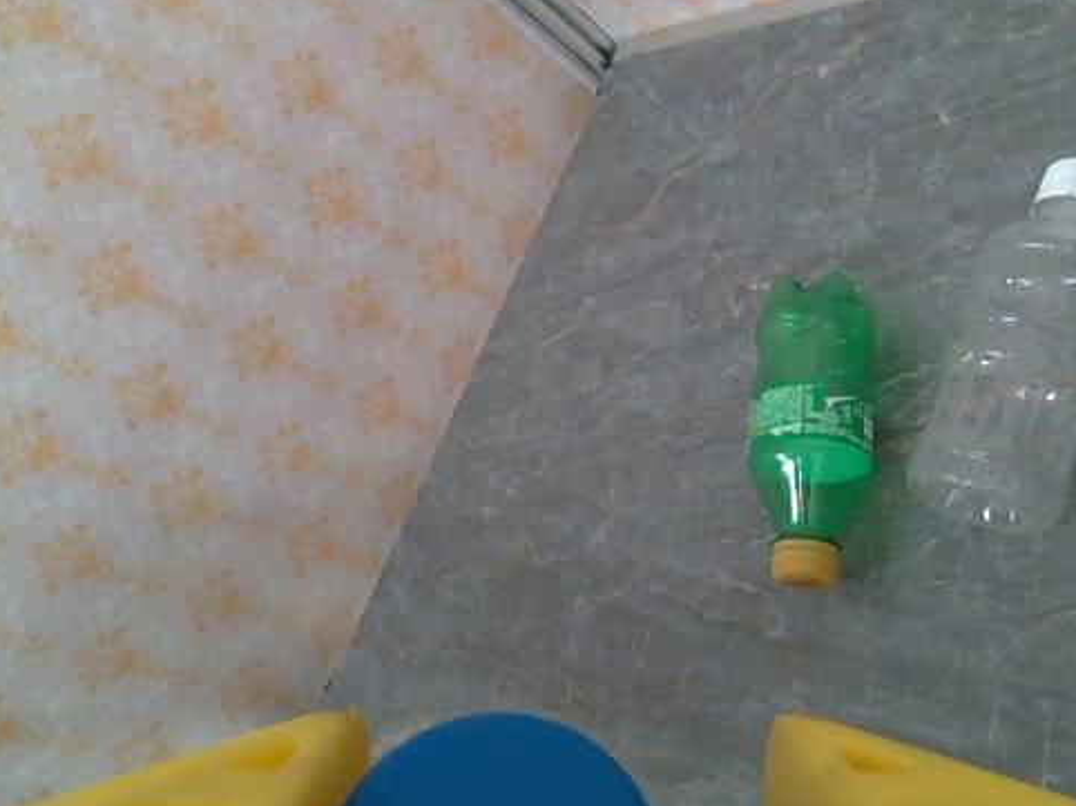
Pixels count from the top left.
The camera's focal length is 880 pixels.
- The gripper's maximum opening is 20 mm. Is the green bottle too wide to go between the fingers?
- yes
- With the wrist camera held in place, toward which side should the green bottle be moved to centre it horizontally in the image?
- left
